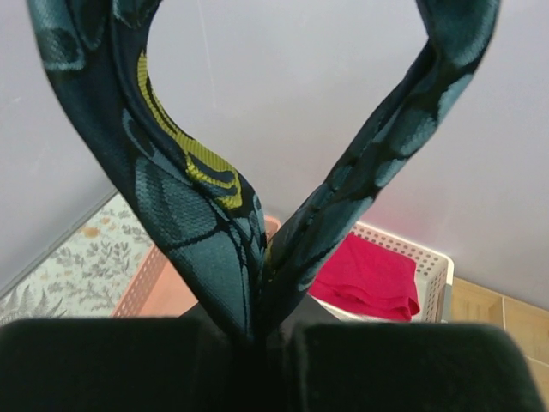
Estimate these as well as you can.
Out of the point at (486, 352) and the point at (114, 258), closest to the camera is the point at (486, 352).
Seen from the camera, of the point at (192, 206) and the point at (395, 196) the further one is the point at (395, 196).
A string stretched from the point at (82, 203) to the point at (18, 269) would measure 18.7 cm.
Seen from the camera, the point at (33, 101) lies at a depth of 61.0 cm.
When the point at (18, 269) and the point at (82, 203) are compared by camera distance, the farther is the point at (82, 203).
The distance separating the point at (395, 196) and the point at (192, 206) is roughly 65.8 cm.
A straight line from the point at (114, 258) to the point at (486, 352) would be 76.6 cm long.
